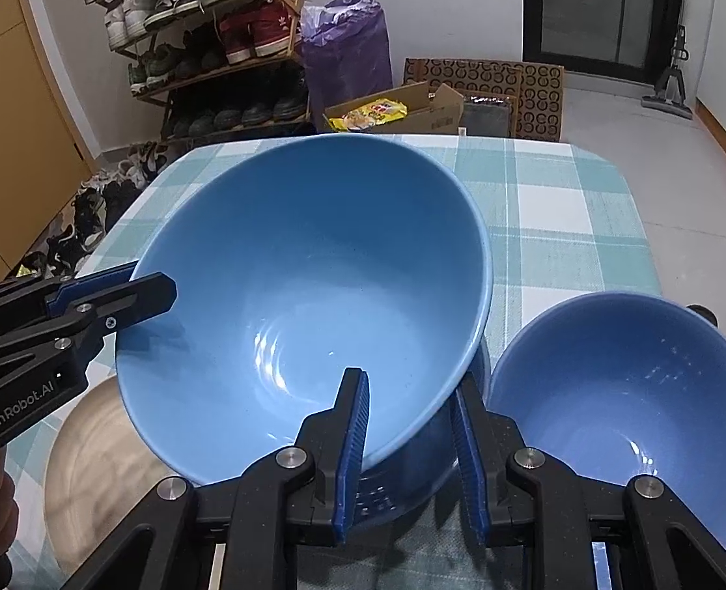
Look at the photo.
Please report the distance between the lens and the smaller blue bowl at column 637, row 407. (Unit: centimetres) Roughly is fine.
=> 21 cm
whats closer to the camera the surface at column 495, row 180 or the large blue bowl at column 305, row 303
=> the large blue bowl at column 305, row 303
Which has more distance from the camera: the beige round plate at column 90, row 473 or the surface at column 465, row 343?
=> the beige round plate at column 90, row 473
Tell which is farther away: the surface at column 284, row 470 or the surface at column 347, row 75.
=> the surface at column 347, row 75
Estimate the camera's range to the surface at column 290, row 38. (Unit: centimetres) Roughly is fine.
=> 95 cm
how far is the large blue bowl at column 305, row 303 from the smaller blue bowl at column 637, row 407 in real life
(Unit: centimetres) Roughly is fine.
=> 22 cm
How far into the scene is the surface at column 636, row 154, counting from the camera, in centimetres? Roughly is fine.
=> 114 cm
